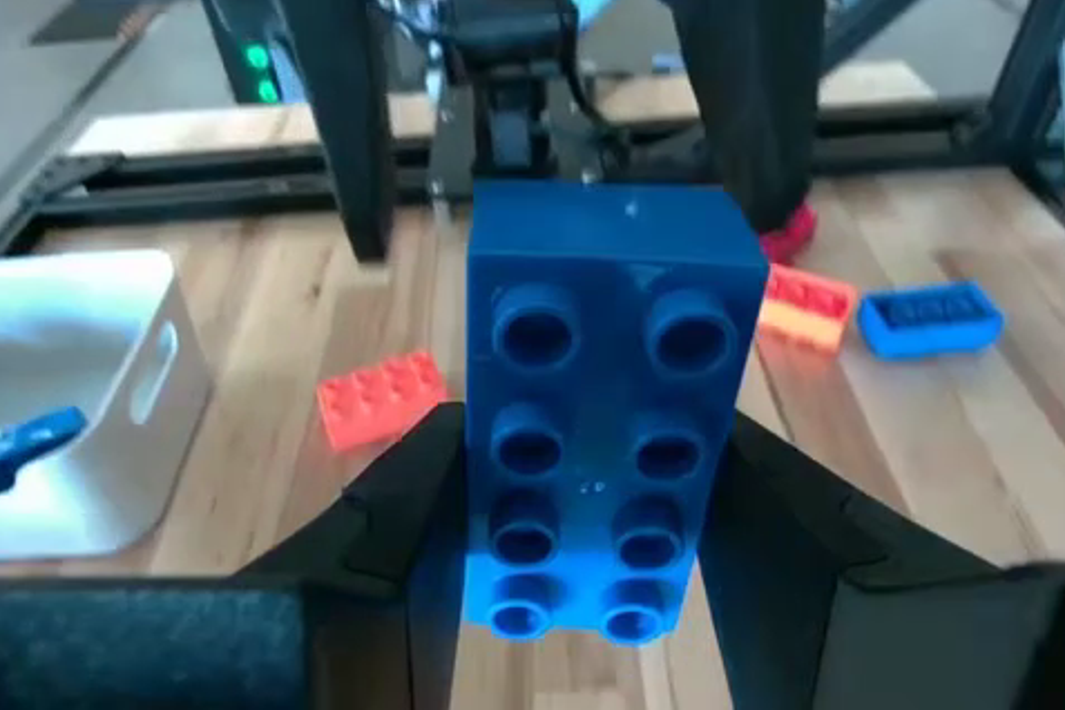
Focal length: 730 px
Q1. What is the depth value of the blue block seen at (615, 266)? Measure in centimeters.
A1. ~7.8 cm

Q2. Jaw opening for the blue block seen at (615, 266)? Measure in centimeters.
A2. ~3.2 cm

